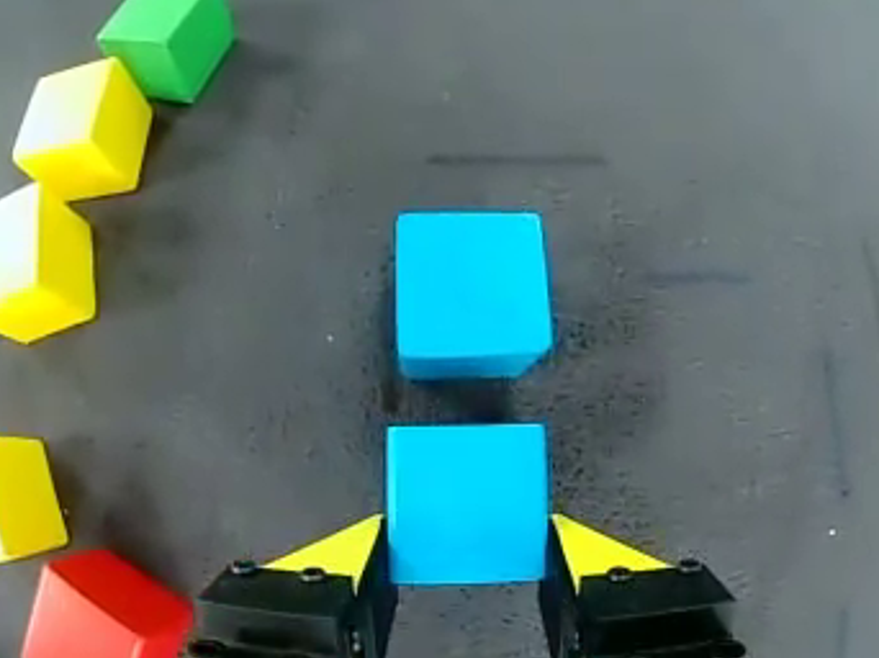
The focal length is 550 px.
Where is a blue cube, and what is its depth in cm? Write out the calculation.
Position in the image: (466, 492)
Edges: (386, 507), (547, 502)
Apparent size = √((547 - 386)² + (507 - 502)²) = 161 px
Physical size ≈ 3.0 cm
Depth = focal length · physical size / apparent size = 550 · 3.0 / 161 = 10.2 cm
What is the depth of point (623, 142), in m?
0.154
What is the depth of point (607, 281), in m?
0.142
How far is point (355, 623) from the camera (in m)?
0.074
